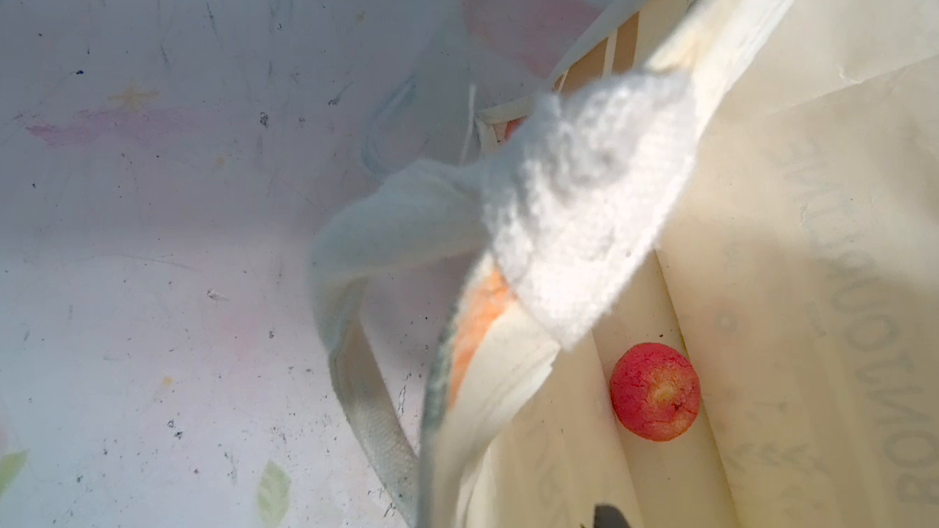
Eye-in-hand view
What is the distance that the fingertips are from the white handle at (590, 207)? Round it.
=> 7 centimetres
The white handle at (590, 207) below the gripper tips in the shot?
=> no
